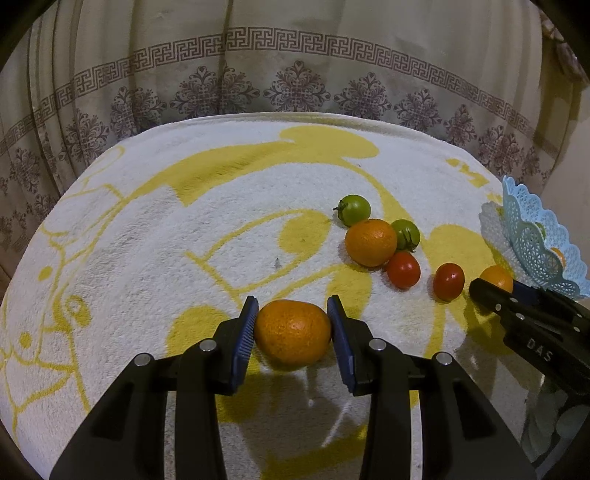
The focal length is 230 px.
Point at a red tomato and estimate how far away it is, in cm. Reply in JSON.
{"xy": [402, 268], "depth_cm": 14.6}
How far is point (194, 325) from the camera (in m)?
0.12
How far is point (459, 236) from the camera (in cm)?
19.9
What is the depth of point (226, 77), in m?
0.34
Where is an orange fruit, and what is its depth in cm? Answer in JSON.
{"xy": [371, 240], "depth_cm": 15.0}
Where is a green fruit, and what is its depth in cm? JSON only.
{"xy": [353, 209], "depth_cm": 18.4}
